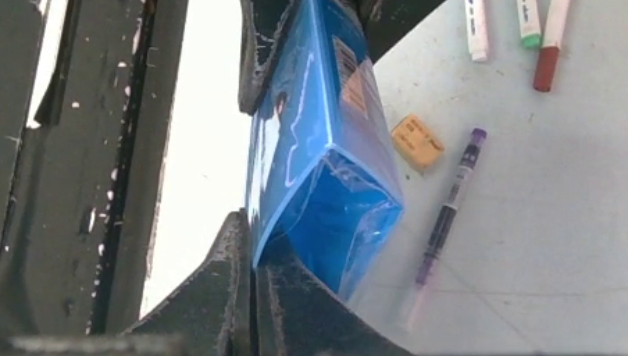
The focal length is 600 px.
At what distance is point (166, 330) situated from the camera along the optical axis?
0.079 metres

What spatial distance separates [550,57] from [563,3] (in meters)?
0.043

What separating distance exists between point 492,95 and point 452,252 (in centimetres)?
11.3

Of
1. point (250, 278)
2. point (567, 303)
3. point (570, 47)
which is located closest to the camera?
point (250, 278)

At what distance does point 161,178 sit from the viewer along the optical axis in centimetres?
37.0

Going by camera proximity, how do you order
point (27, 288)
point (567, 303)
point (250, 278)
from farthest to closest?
point (567, 303) > point (27, 288) > point (250, 278)

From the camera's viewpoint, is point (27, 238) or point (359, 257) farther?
point (27, 238)

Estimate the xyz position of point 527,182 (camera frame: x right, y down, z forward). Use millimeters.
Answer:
(143, 3, 420)

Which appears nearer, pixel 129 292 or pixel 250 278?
pixel 250 278

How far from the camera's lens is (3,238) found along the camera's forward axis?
34.1cm

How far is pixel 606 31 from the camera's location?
1.476ft

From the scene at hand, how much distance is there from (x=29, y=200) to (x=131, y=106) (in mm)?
85

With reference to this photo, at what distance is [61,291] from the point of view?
0.346 meters

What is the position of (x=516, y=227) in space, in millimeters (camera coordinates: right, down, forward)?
(133, 33, 414)

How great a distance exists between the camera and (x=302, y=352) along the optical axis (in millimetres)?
72

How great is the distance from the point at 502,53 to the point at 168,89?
233mm

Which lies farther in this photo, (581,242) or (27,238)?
(581,242)

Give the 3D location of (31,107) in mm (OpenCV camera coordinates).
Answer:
(-175, -43, 354)

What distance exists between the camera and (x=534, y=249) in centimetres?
41.5

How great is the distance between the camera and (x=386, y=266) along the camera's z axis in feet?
1.286

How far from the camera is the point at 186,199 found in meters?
0.372

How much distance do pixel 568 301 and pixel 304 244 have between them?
1.162 feet

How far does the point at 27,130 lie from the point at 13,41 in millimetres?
58
